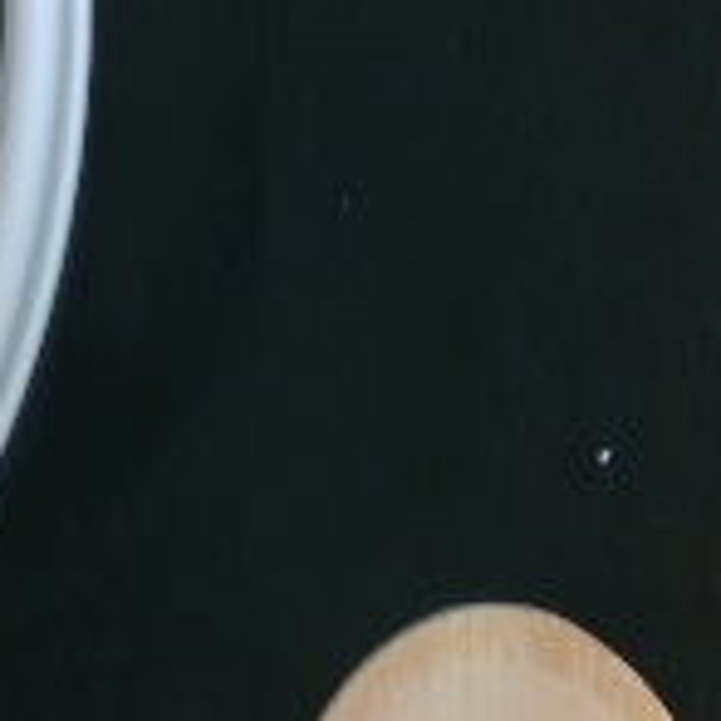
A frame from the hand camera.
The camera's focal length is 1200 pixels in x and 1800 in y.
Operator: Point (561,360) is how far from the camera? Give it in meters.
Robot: 0.317 m or so.
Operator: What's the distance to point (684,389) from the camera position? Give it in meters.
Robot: It's about 0.320 m away.
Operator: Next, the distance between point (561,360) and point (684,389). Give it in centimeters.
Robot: Estimated: 3.2 cm.
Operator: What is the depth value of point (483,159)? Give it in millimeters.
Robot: Roughly 317 mm.
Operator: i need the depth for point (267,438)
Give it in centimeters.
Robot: 31.3 cm or so.
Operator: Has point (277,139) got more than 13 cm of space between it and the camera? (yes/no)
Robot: yes
